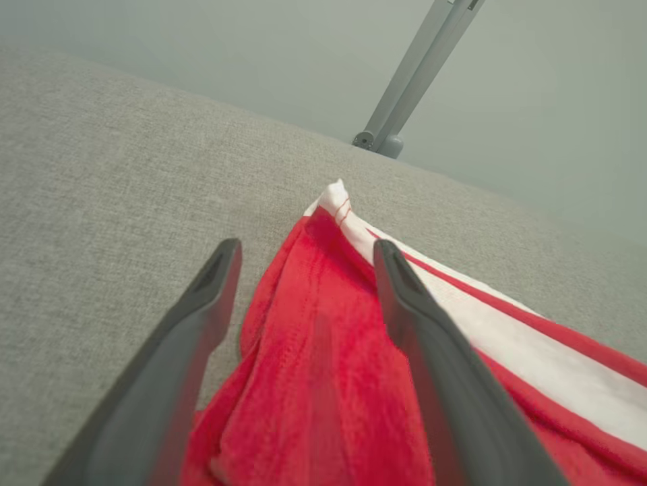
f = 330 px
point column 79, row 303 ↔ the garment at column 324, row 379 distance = 9.6 centimeters.
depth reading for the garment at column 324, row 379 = 12.9 centimeters.
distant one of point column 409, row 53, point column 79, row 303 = Point column 409, row 53.
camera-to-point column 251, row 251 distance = 15.9 centimeters.
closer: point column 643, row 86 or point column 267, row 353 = Point column 267, row 353.
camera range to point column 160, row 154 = 17.8 centimeters.
